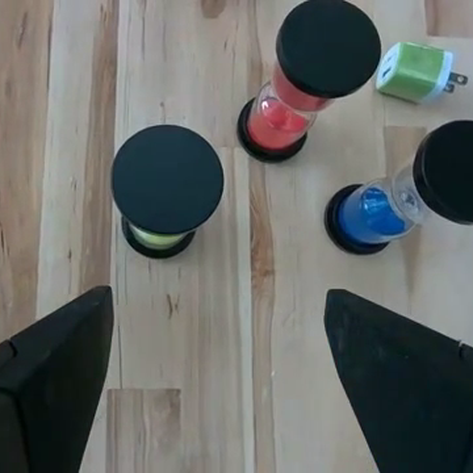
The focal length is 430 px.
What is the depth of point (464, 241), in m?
0.28
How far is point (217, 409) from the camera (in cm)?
25.7
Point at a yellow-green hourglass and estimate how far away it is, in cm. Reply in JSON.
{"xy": [167, 187], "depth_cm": 17.3}
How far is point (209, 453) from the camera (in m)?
0.25
